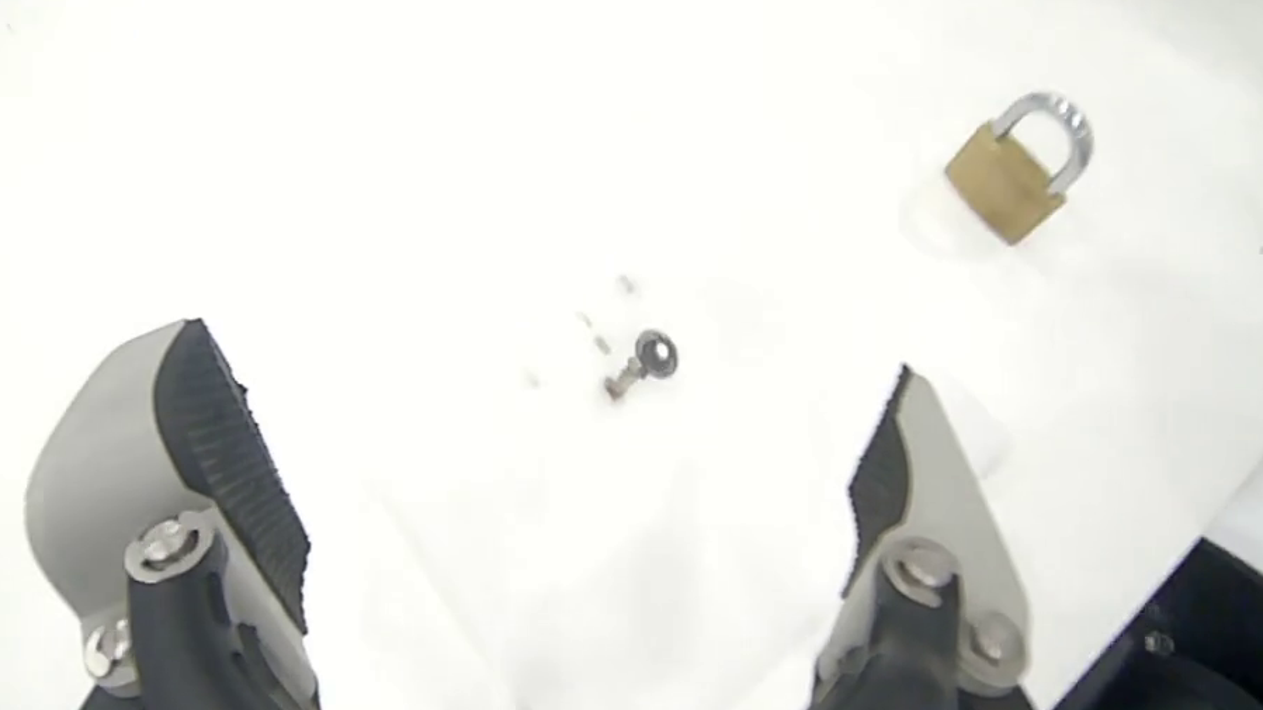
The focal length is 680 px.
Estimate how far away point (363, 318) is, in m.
0.288
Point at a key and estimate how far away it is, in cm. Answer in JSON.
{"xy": [652, 357], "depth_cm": 27.2}
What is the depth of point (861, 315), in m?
0.275
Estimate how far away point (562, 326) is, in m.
0.280
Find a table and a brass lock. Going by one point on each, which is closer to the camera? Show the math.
Table: at (360, 26), depth ~ 34.1 cm
Brass lock: at (1009, 177), depth ~ 26.7 cm
Compare the depths: 26.7 < 34.1
Closer: brass lock
